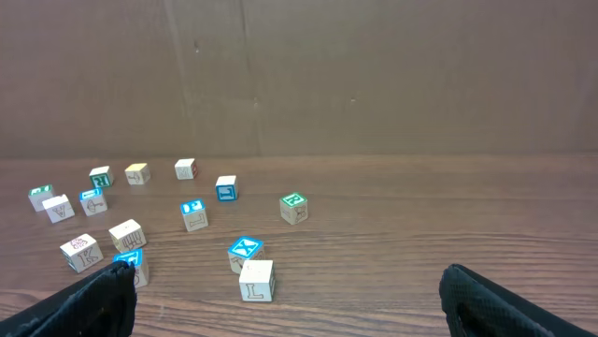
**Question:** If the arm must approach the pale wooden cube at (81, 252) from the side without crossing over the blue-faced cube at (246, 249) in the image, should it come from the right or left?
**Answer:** left

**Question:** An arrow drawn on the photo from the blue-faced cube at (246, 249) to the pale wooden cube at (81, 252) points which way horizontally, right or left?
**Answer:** left

